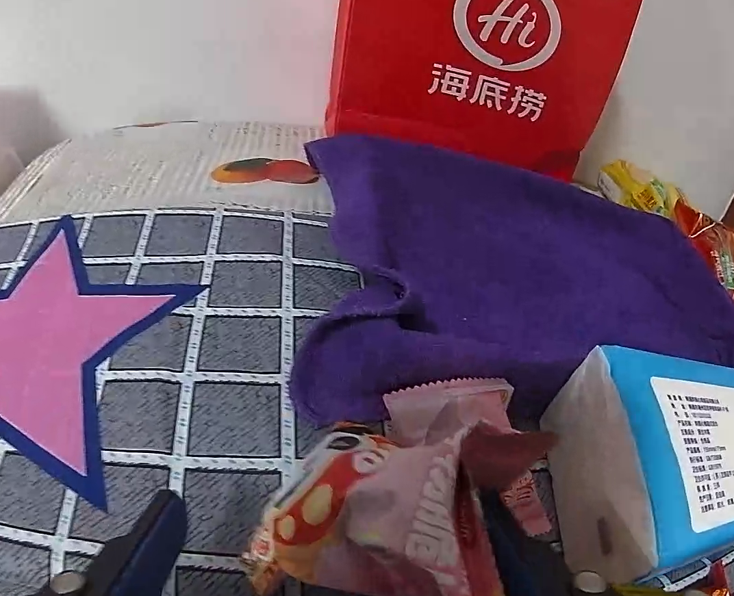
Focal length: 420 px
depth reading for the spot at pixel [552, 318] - 237 millimeters
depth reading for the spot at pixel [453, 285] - 237 millimeters
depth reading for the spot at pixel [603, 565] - 112 millimeters
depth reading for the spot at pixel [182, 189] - 277 millimeters
